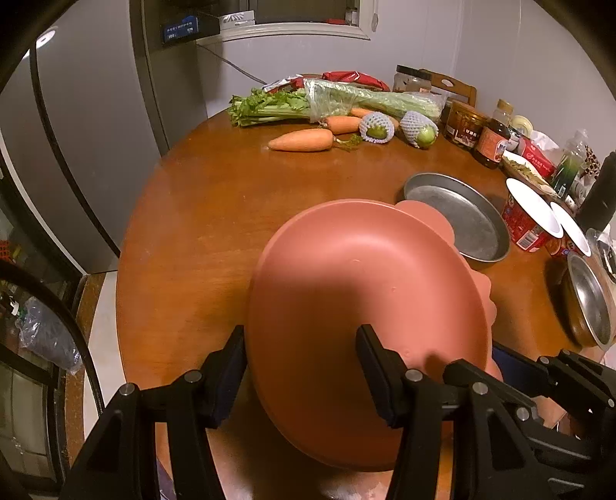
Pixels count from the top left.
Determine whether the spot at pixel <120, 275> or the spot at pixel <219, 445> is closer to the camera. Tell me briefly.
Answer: The spot at pixel <219, 445> is nearer.
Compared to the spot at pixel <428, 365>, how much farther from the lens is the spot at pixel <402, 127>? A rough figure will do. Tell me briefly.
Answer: About 21 cm.
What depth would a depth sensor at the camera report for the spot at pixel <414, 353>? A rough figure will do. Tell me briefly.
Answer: About 12 cm from the camera.
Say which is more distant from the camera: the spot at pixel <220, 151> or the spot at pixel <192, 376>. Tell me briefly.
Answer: Farther: the spot at pixel <220, 151>
